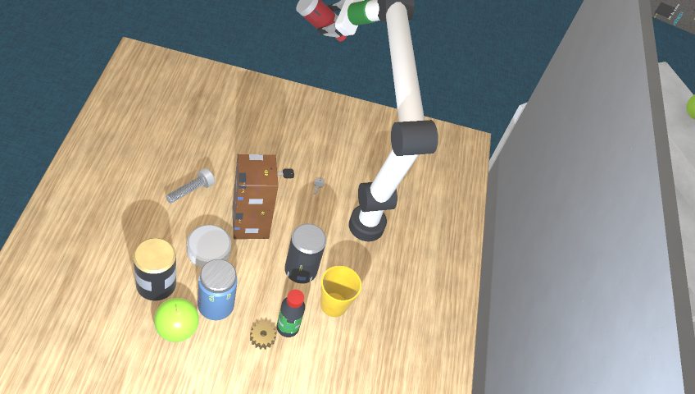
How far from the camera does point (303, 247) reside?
1.33m

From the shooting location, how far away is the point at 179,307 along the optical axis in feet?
4.15

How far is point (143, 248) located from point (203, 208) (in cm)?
22.6

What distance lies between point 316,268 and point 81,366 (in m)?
0.45

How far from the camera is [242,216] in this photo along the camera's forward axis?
4.554ft

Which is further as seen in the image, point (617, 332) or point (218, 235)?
point (218, 235)

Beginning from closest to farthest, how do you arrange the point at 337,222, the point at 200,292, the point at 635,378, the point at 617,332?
the point at 635,378 → the point at 617,332 → the point at 200,292 → the point at 337,222

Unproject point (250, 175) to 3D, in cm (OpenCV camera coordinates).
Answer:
(-17.9, -4.0, 132.5)

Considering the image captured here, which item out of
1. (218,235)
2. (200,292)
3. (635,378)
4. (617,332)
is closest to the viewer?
(635,378)

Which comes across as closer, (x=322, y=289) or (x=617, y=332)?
(x=617, y=332)

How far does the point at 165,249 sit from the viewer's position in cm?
128.5

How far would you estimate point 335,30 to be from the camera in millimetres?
1625

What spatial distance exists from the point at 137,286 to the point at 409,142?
0.57m

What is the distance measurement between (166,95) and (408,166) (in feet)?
2.17

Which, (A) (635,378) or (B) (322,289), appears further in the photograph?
(B) (322,289)

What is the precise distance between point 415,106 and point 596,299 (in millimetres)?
449

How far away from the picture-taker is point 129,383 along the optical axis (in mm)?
1243

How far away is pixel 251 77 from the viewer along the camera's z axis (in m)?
1.73

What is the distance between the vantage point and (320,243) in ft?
4.39

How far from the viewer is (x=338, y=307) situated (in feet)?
4.40

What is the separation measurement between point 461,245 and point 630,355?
26.85 inches

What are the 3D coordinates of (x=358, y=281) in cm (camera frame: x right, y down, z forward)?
(2.1, 15.8, 135.1)

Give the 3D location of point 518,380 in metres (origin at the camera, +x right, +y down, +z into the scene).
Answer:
(0.298, 0.319, 1.253)
